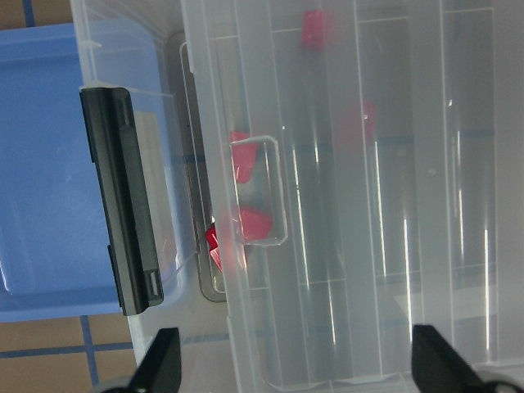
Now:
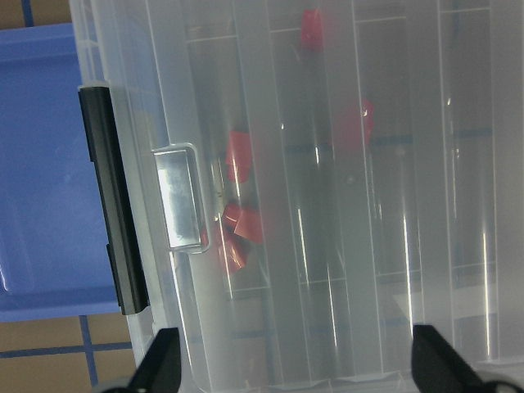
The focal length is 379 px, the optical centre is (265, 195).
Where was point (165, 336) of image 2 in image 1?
on the gripper
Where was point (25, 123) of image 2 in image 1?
[26, 123]
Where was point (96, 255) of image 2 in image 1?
[97, 255]
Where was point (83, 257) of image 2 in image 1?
[84, 257]
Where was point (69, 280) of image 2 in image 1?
[70, 280]
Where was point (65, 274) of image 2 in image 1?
[66, 274]
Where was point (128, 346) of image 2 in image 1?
[130, 346]
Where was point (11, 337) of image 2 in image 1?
[12, 337]
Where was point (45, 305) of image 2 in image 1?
[46, 306]
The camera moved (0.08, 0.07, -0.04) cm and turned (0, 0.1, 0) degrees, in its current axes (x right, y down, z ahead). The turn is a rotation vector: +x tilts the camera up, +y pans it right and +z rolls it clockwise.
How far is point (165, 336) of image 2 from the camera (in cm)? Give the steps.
In image 1: it moves with the camera, so can't triangulate
Estimated depth ≈ 13.6 cm
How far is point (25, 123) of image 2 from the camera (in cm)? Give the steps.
In image 1: (26, 123)
Lens distortion: small
With the camera's turn undone = (26, 123) rotated by (0, -0.1, 0) degrees = (25, 123)
Parallax in x = 25 - 25 = 0 px, too small to triangulate
Estimated depth ≈ 44.5 cm
